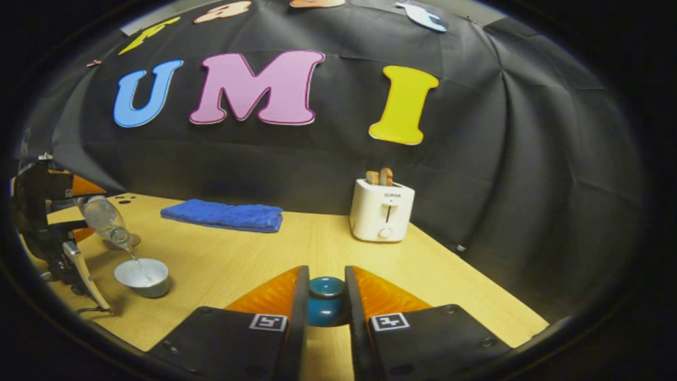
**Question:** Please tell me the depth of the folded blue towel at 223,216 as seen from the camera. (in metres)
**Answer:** 0.513

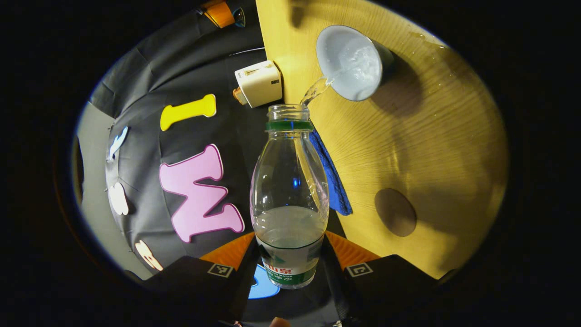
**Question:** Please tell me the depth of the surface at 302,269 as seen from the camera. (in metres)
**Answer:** 0.093

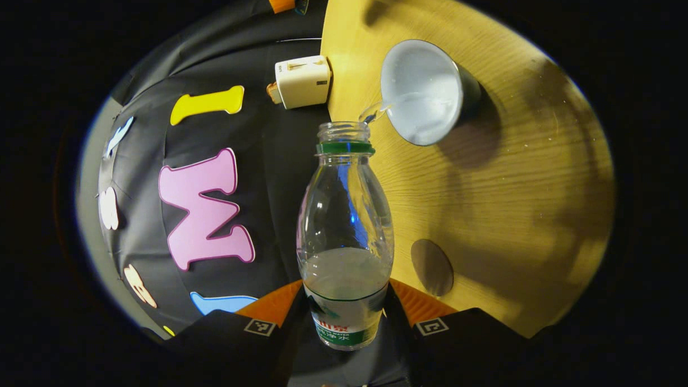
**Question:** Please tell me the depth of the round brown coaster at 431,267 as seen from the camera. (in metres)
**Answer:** 0.168

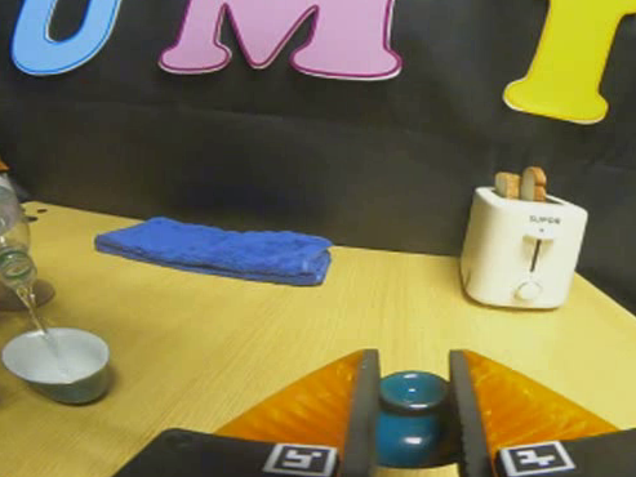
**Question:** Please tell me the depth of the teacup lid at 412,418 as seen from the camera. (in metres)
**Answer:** 0.117

